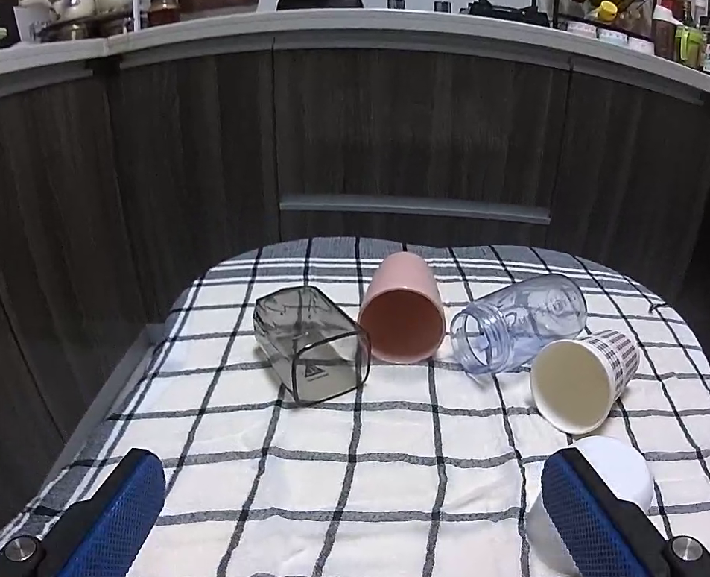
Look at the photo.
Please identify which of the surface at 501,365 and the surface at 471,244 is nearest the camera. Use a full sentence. Of the surface at 471,244 and the surface at 501,365, the one nearer the lens is the surface at 501,365.
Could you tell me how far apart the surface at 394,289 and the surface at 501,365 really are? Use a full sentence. From the surface at 394,289 to the surface at 501,365 it is 10.7 cm.
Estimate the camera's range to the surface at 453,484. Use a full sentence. Along the camera's viewing axis, the surface at 453,484 is 27.1 cm out.
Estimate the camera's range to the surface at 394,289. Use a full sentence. Relative to the camera, the surface at 394,289 sits at a depth of 35.8 cm.
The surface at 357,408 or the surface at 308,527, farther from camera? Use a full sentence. Of the surface at 357,408 and the surface at 308,527, the one farther from the camera is the surface at 357,408.
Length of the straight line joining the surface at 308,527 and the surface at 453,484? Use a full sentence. As the crow flies, the surface at 308,527 to the surface at 453,484 is 9.8 cm.
